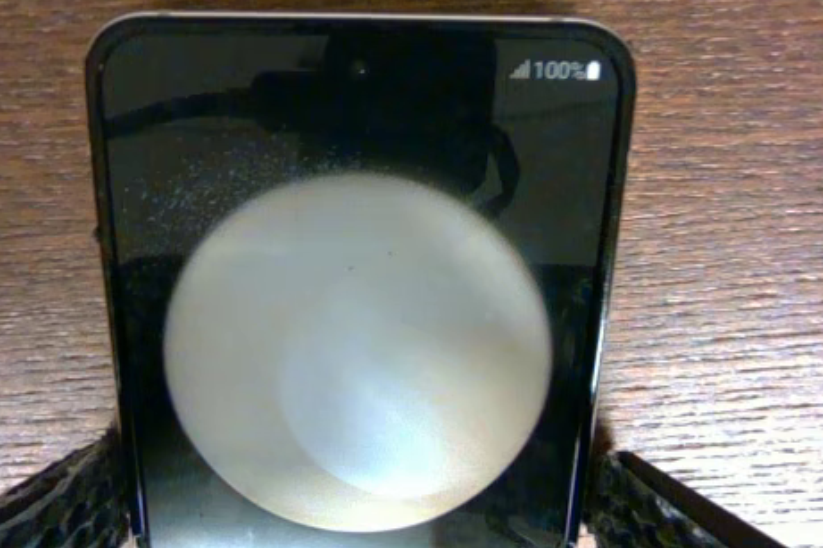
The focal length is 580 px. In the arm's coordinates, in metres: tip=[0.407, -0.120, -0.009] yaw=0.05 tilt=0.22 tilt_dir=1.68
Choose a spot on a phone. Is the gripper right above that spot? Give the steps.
Phone: pixel (247, 102)
Spot straight below the gripper: (366, 479)
Gap right in the picture ≈ -0.016 m
Gap up in the picture ≈ 0.060 m
Picture right, in the arm's axes = (cos(yaw), sin(yaw)) = (cos(0.05), sin(0.05)) = (0.999, 0.050)
Picture up, in the arm's axes = (-sin(yaw), cos(yaw)) = (-0.050, 0.999)
Move = gap right × picture right + gap up × picture up = -0.016 × (0.999, 0.050) + 0.060 × (-0.050, 0.999) = (-0.019, 0.059) m
New position = tip + move = (0.407, -0.120) + (-0.019, 0.059) = (0.388, -0.061) m
Distance to move = √((-0.019)² + 0.059²) = 0.062 m
Lined up (within 0.02 m)? 0.062 ≥ 0.02, so no
